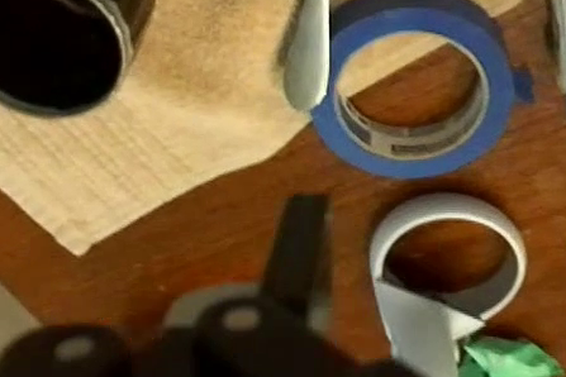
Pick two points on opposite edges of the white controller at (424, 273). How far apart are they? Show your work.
True size: about 9.3 cm
Edge pixels: (370, 243), (496, 314)
Size in the image = sqrt((496 - 370)^2 + (314 - 243)^2) = 145 px
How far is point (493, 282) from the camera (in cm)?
58.8
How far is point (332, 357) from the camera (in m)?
0.10
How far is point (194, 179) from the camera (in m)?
0.55
